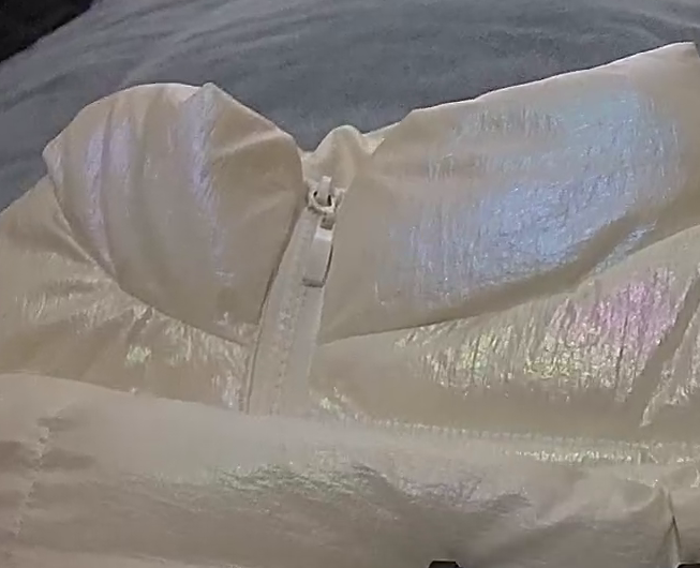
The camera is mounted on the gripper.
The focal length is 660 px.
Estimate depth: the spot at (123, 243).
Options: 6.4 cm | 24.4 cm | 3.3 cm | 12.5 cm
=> 24.4 cm
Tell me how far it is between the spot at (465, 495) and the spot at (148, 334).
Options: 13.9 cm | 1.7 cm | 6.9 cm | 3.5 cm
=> 13.9 cm
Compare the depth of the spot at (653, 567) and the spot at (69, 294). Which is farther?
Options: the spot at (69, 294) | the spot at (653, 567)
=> the spot at (69, 294)
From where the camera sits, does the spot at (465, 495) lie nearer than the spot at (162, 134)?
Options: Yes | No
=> Yes
